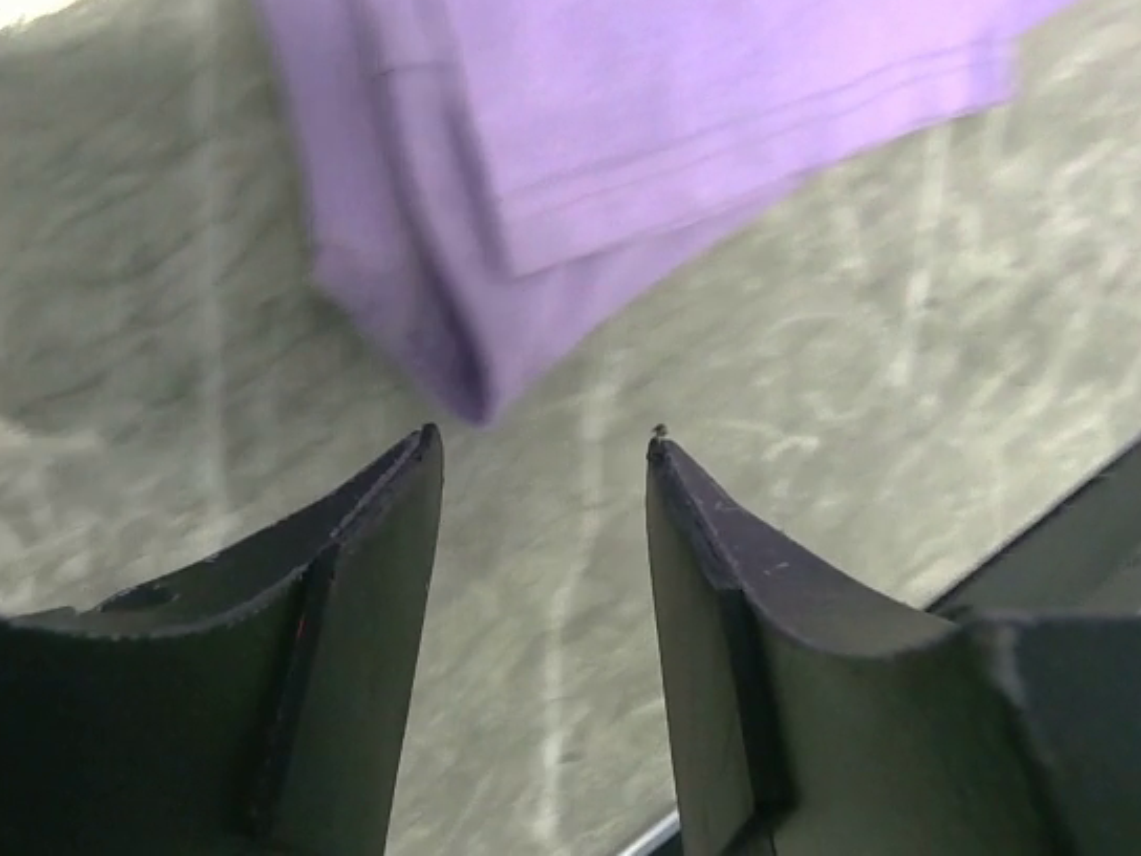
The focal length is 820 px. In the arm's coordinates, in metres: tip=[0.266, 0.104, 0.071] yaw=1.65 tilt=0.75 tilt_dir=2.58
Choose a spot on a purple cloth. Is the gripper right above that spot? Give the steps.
Purple cloth: at (567, 59)
Spot straight below the gripper: (426, 359)
Error right in the picture ≈ 0.035 m
Error up in the picture ≈ 0.070 m
Picture right, in the arm's axes = (cos(yaw), sin(yaw)) = (cos(1.65), sin(1.65)) = (-0.079, 0.997)
Picture up, in the arm's axes = (-sin(yaw), cos(yaw)) = (-0.997, -0.079)
Move = error right × picture right + error up × picture up = 0.035 × (-0.079, 0.997) + 0.070 × (-0.997, -0.079) = (-0.073, 0.029) m
Target = tip + move = (0.266, 0.104) + (-0.073, 0.029) = (0.193, 0.133) m
Distance to move = √((-0.073)² + 0.029²) = 0.079 m
Lined up (within 0.02 m)? 0.079 ≥ 0.02, so no
